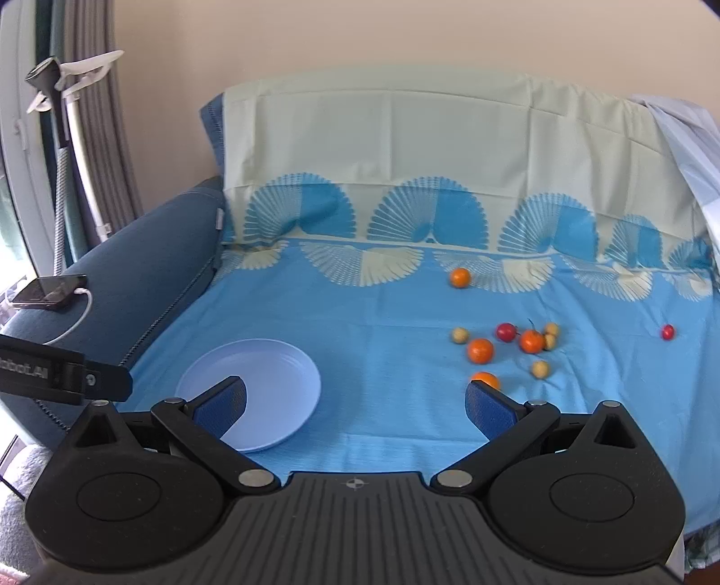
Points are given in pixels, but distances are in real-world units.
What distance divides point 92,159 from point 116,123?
0.591 feet

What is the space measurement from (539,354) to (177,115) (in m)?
1.110

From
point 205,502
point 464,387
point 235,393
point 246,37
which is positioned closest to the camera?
point 205,502

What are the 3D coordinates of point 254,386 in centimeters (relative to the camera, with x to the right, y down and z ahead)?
(-13.8, 11.4, 43.1)

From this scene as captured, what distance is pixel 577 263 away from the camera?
646 millimetres

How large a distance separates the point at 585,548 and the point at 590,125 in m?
0.870

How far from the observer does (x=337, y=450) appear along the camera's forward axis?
1.168 feet

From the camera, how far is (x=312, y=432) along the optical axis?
0.377 m

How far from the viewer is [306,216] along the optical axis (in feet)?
2.388

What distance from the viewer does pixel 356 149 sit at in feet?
2.204

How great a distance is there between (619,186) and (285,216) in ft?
2.690

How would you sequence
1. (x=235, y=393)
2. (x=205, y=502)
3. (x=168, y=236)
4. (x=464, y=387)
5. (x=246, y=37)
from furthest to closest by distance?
(x=246, y=37), (x=168, y=236), (x=464, y=387), (x=235, y=393), (x=205, y=502)

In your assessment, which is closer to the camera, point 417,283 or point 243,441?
point 243,441

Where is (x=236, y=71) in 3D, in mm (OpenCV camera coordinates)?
(-326, -624, 715)

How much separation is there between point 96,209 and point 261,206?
0.509 m

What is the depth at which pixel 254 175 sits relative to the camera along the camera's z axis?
698 millimetres

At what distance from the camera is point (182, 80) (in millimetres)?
739

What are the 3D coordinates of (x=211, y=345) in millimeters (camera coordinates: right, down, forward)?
(-236, 71, 509)

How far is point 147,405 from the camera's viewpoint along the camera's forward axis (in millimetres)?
397

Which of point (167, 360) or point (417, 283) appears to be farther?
point (417, 283)

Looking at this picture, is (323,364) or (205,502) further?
(323,364)

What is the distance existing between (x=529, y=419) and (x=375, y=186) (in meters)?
0.680

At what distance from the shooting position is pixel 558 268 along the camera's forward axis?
635mm
